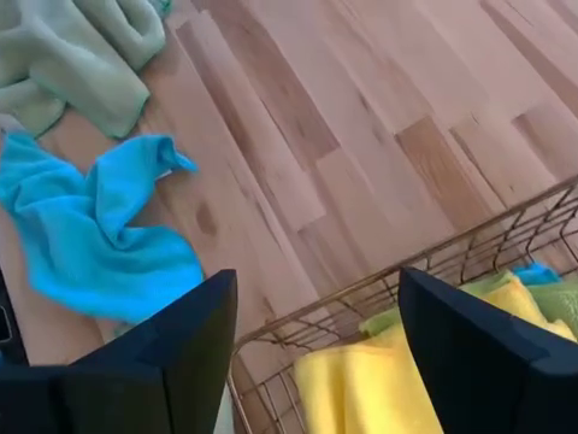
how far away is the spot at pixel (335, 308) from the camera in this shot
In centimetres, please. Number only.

35.0

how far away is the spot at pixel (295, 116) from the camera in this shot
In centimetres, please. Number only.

39.2

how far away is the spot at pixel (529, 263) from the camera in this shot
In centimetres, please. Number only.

31.9

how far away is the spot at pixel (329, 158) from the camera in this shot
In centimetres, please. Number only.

37.6

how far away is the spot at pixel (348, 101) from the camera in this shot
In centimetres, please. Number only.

38.1

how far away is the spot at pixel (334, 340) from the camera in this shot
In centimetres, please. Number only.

34.5

